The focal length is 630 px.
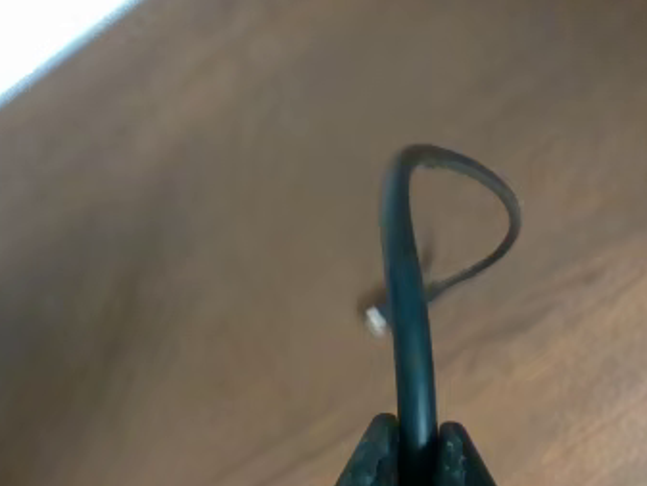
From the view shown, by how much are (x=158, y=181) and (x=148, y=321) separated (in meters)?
0.109

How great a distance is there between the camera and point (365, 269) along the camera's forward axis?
42.8 cm

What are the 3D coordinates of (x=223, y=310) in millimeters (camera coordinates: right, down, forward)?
(-68, 47, 460)

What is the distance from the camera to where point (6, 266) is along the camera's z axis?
1.775 feet

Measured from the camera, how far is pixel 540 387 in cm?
36.7

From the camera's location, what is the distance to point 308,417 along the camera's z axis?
0.417 m

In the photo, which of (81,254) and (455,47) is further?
(81,254)

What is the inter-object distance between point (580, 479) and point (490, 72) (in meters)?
0.276

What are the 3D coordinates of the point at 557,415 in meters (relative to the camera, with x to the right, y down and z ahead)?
(0.141, 0.104, 0.359)

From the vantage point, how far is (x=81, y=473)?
46.8 centimetres

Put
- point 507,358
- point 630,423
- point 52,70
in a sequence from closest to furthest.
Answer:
point 630,423 → point 507,358 → point 52,70

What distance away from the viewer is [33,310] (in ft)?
1.707

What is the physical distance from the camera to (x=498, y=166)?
1.349 feet

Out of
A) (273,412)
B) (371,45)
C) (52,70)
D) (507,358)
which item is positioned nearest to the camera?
(507,358)

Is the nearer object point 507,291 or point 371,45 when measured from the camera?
point 507,291

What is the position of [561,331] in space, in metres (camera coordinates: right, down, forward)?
(0.148, 0.055, 0.370)

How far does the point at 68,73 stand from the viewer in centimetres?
57.2

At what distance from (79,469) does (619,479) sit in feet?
1.189

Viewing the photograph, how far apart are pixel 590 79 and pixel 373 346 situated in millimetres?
234

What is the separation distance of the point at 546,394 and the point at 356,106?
0.801 ft

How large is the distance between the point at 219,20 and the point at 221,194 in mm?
155

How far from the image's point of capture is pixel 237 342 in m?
0.450

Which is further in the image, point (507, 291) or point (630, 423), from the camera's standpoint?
point (507, 291)
